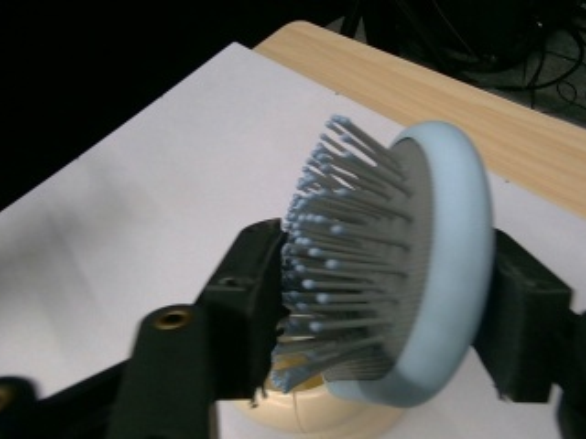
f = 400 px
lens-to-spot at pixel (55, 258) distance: 41.1 centimeters
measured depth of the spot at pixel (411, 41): 136.4 centimeters
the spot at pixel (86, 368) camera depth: 32.8 centimeters
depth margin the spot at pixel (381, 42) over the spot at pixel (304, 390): 119.3 centimeters
